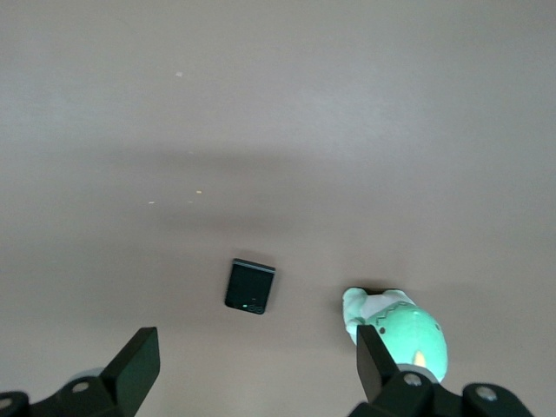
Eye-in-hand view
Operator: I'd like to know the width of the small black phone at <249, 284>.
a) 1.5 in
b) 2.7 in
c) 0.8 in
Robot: b
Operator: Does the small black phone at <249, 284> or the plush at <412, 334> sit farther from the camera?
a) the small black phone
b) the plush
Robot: a
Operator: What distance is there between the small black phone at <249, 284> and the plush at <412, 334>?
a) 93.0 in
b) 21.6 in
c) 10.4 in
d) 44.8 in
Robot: c
